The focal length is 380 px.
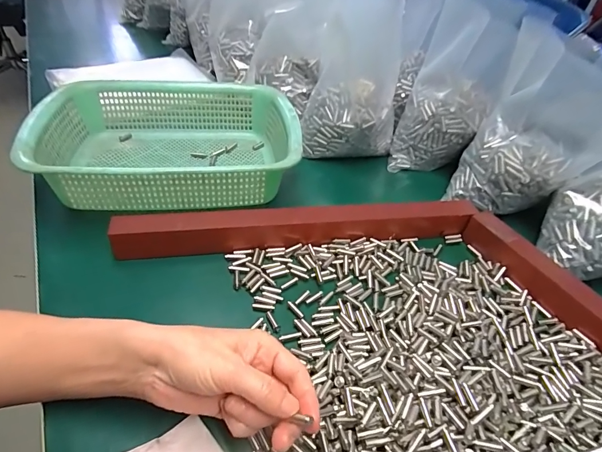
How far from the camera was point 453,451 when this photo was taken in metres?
0.262

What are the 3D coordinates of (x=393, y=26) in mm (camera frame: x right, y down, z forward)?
(122, -263, 498)

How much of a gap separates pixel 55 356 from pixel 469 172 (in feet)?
1.541

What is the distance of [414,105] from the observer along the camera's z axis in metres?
0.525

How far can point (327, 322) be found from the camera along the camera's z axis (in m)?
0.349

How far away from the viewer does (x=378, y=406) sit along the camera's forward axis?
0.922 ft

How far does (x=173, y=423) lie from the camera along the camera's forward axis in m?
0.271

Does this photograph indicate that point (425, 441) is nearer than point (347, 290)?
Yes

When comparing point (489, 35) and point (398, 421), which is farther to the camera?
point (489, 35)

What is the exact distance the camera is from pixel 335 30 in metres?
0.515

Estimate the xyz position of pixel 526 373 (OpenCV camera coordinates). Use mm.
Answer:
(192, 125, 322)

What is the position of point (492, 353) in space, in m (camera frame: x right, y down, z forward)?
(0.165, 0.110, 0.328)

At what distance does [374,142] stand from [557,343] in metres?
0.319

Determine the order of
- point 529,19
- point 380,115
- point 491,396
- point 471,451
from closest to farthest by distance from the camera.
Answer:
point 471,451, point 491,396, point 529,19, point 380,115

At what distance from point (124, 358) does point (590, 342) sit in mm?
390

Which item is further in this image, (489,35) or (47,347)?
(489,35)

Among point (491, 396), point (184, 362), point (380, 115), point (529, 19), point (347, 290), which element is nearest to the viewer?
point (184, 362)

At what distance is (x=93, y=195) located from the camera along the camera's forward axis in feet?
1.280

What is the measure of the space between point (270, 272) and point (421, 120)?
0.304 m

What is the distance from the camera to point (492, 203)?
18.71 inches

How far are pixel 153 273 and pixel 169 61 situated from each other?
497 mm

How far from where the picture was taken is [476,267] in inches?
16.16

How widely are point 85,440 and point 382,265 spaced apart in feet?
0.984
